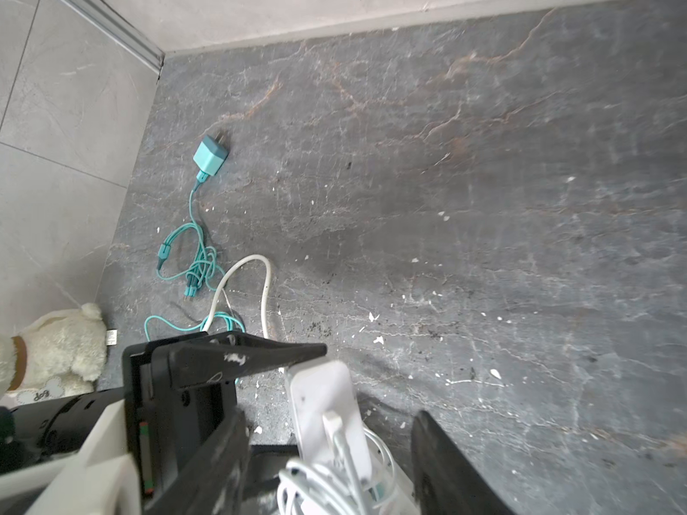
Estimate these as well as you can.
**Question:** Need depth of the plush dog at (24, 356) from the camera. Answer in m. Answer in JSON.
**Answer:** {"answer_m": 0.441}

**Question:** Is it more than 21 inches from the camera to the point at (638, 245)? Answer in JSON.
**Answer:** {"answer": false}

